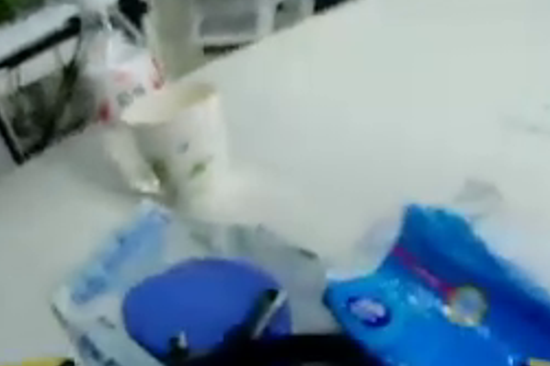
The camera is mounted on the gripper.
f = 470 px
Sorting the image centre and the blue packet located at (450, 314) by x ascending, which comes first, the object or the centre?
the centre
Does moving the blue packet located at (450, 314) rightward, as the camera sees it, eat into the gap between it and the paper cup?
no
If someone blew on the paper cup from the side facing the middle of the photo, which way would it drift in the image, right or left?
left
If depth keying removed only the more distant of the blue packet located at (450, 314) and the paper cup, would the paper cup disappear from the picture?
yes
